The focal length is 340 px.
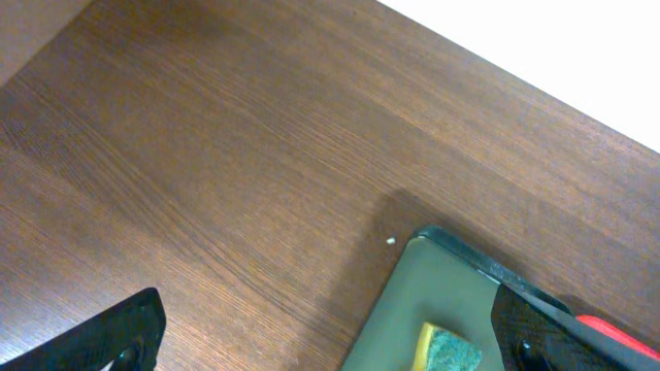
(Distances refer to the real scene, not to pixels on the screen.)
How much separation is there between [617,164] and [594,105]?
83mm

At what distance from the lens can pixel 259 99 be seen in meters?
0.420

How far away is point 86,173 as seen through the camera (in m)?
0.374

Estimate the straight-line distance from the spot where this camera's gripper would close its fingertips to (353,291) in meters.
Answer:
0.278

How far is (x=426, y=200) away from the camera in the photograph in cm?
39.8

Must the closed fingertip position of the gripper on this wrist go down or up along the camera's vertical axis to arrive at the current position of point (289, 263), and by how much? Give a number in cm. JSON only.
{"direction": "down", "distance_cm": 5.0}

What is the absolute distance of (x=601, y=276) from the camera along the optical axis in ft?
1.281

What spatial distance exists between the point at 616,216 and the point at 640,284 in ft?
0.269

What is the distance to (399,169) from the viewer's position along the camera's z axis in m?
0.408

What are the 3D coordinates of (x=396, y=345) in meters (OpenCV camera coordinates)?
(0.068, 0.165, 0.344)

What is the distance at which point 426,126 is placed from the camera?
1.408 ft

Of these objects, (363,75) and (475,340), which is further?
(363,75)

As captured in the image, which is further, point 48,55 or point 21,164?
point 48,55

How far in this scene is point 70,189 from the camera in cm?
36.7

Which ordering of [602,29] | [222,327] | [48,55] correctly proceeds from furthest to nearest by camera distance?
[48,55]
[602,29]
[222,327]

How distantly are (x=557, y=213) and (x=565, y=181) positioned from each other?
4.7cm

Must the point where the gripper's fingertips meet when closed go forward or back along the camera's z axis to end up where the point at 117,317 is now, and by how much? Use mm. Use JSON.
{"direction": "back", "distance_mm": 20}

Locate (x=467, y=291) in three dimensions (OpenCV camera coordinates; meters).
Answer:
(0.150, 0.115, 0.366)

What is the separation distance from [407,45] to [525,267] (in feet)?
1.059

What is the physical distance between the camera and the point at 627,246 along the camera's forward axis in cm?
40.5

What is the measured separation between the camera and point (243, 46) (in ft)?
1.449

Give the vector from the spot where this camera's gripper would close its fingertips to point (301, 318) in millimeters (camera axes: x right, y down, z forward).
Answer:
(-30, 104, 252)

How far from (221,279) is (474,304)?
274 millimetres

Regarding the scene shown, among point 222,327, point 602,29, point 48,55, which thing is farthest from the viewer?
point 48,55

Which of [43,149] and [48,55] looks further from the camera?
[48,55]

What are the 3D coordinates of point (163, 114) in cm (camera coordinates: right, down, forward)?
(-20.3, -8.6, 40.3)

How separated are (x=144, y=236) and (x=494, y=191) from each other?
408 millimetres
